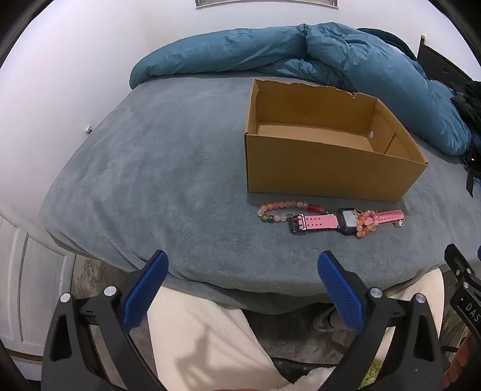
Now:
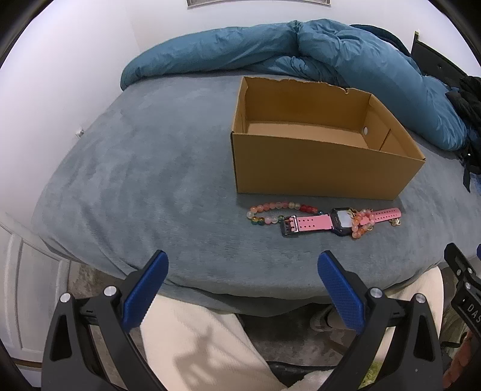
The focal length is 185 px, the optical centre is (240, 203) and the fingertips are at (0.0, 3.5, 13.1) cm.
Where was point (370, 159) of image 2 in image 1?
[375, 162]
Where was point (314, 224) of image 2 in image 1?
[321, 223]
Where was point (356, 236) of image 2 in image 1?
[360, 235]
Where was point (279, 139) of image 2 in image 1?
[289, 141]
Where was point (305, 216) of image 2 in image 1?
[312, 215]
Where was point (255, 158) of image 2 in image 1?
[268, 159]
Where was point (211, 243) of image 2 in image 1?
[223, 238]
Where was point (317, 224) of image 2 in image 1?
[323, 223]
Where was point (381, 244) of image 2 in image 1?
[385, 244]
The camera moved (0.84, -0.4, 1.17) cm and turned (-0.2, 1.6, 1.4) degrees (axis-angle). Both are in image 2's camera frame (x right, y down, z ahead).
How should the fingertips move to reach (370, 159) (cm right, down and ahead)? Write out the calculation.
Match in image 1: (375, 162)
Lens distortion: too large to triangulate
Depth by eye ≈ 18.9 cm
Right of the camera ≈ 16.5 cm
Down from the camera ≈ -5.6 cm
From the fingertips = (right, down, depth) − fingertips = (16.5, -5.6, 18.9) − (0.0, 3.5, 13.1) = (16.5, -9.1, 5.8) cm
Between the fingers? no
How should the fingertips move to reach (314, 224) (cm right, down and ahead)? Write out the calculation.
Match in image 1: (321, 223)
Lens distortion: small
Corrected for the turn = (321, 223) rotated by (0.2, -1.6, -1.4) degrees = (315, 220)
Parallax in y = 220 − 224 = -4 px, too small to triangulate
Depth by eye ≈ 23.5 cm
Right of the camera ≈ 10.0 cm
Down from the camera ≈ 2.9 cm
From the fingertips = (right, down, depth) − fingertips = (10.0, 2.9, 23.5) − (0.0, 3.5, 13.1) = (10.0, -0.6, 10.4) cm
Between the fingers? no
